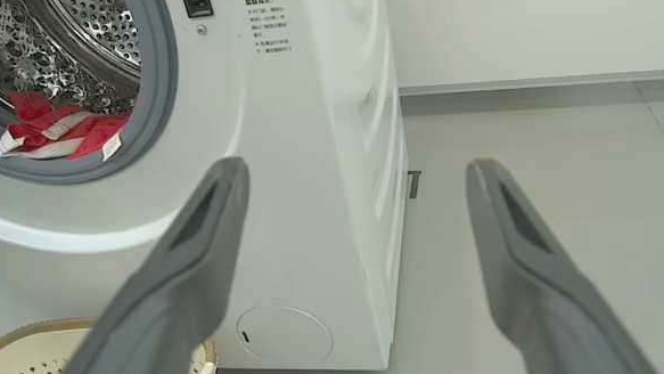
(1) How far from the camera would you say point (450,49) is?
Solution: 101.9 centimeters
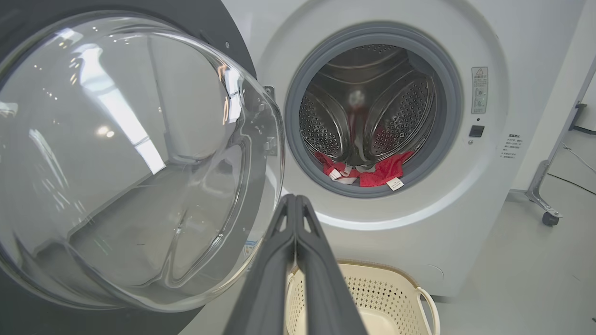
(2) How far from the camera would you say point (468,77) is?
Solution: 39.8 centimeters
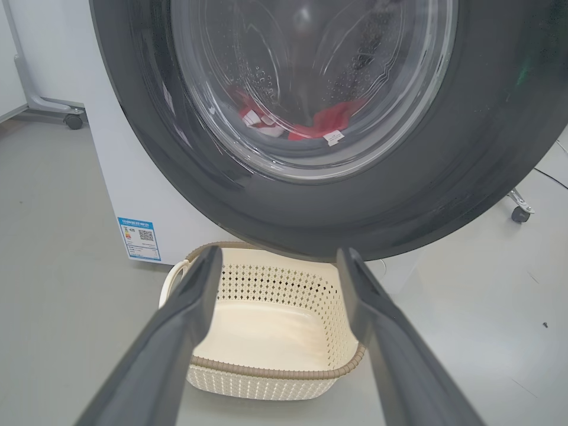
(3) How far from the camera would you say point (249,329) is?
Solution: 53.2 centimeters
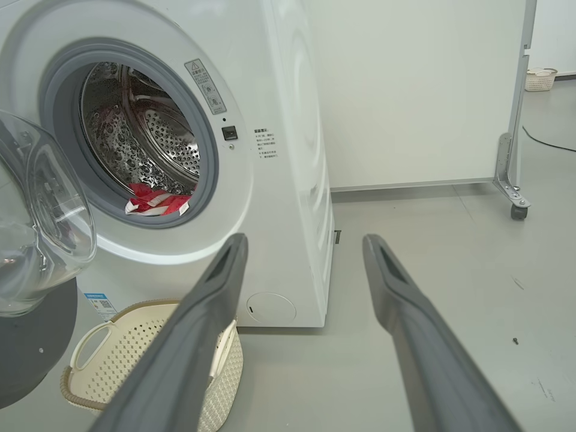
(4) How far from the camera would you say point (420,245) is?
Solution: 85.4 centimeters
